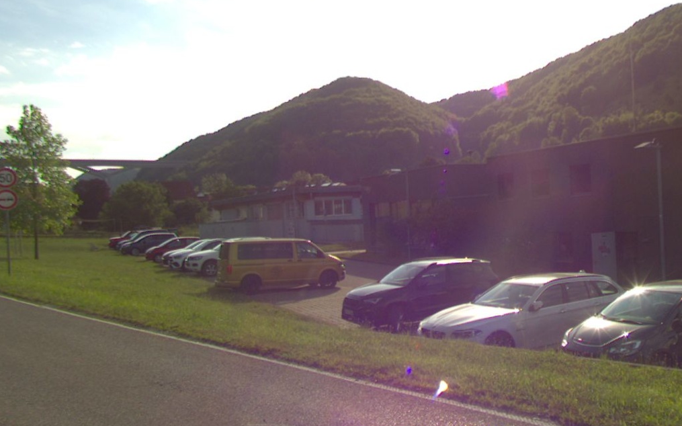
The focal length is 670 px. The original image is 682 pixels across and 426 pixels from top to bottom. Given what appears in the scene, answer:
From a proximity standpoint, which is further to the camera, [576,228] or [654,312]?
[576,228]

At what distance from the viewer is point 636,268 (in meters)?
25.3

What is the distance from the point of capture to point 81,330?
9.93 meters

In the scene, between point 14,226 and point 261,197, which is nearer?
point 14,226

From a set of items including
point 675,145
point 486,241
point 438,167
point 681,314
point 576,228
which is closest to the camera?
point 681,314

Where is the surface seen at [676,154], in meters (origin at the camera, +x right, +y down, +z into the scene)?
(11.86, -2.02, 22.40)

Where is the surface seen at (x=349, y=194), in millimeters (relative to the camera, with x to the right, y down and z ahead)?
(990, -1712, 64514)

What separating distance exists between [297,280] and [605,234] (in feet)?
39.3

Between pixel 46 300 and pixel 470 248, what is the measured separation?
23.9m

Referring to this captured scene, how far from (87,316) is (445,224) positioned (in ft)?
75.8

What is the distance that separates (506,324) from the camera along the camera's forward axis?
38.3ft

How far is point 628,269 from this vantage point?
25.5 meters

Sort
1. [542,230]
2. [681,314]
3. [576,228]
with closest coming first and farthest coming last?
[681,314] → [576,228] → [542,230]

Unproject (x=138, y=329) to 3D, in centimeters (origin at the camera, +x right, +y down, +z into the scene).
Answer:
(-284, 162, 1011)

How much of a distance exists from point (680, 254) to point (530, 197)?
847 centimetres

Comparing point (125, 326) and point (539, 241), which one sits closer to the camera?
point (125, 326)

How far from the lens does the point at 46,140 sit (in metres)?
38.0

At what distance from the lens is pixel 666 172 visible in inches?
898

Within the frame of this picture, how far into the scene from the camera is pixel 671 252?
22741mm

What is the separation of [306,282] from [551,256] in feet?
36.1

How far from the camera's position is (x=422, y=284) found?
1620 centimetres

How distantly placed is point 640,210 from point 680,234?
196 cm

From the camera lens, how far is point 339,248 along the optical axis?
51.5 meters
